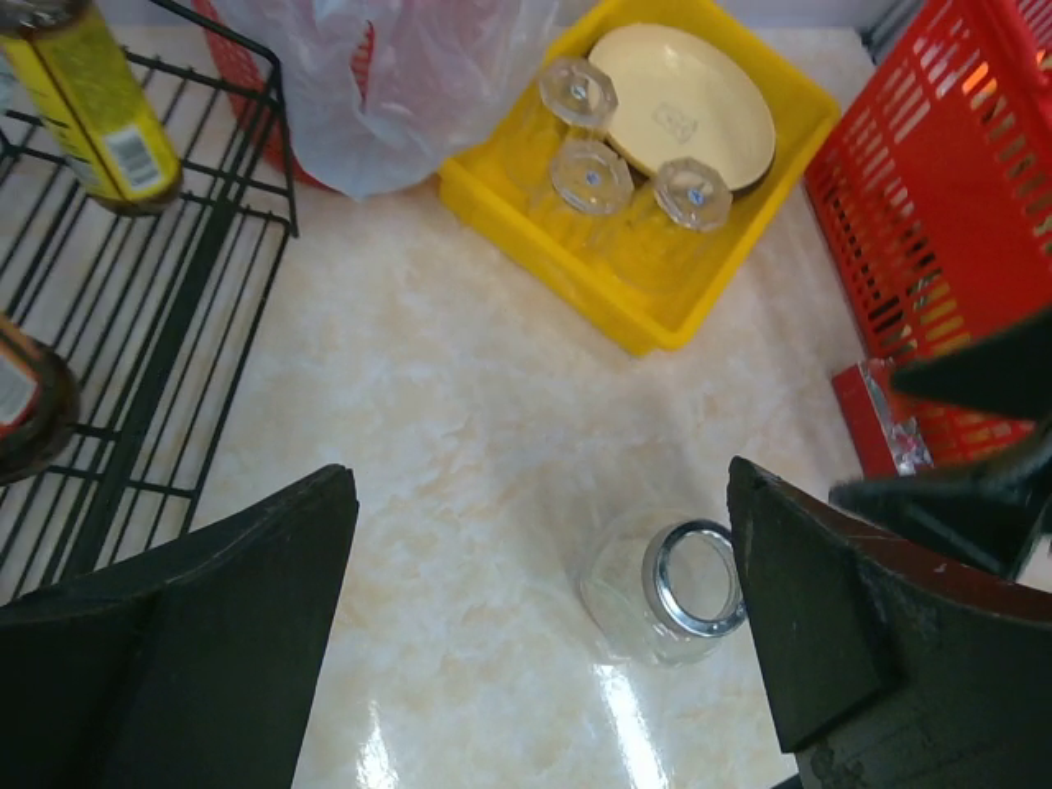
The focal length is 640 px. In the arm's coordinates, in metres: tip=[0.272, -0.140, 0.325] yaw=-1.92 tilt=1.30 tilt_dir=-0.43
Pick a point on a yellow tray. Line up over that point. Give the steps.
Yellow tray: pixel (641, 321)
Going straight down, the gripper lands at: (408, 606)
Gap right in the image ≈ 0.150 m
Gap up in the image ≈ 0.202 m
Image right, in the arm's axes = (cos(yaw), sin(yaw)) = (cos(-1.92), sin(-1.92)) = (-0.342, -0.940)
Image up, in the arm's axes = (-sin(yaw), cos(yaw)) = (0.940, -0.342)
Move = gap right × image right + gap up × image up = 0.150 × (-0.342, -0.940) + 0.202 × (0.940, -0.342) = (0.139, -0.210) m
Goal = tip + move = (0.272, -0.140) + (0.139, -0.210) = (0.411, -0.350) m
Length of the move = √(0.139² + (-0.210)²) = 0.252 m
Already lined up (within 0.02 m)? 0.252 ≥ 0.02, so no
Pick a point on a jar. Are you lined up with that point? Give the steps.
Jar: pixel (659, 590)
Going straight down, the gripper lands at: (408, 606)
Gap right in the image ≈ 0.133 m
Gap up in the image ≈ 0.003 m
Image right, in the arm's axes = (cos(yaw), sin(yaw)) = (cos(-1.92), sin(-1.92)) = (-0.342, -0.940)
Image up, in the arm's axes = (-sin(yaw), cos(yaw)) = (0.940, -0.342)
Move = gap right × image right + gap up × image up = 0.133 × (-0.342, -0.940) + 0.003 × (0.940, -0.342) = (-0.043, -0.126) m
Goal = tip + move = (0.272, -0.140) + (-0.043, -0.126) = (0.229, -0.266) m
Length of the move = √((-0.043)² + (-0.126)²) = 0.133 m
Lined up (within 0.02 m)? 0.133 ≥ 0.02, so no
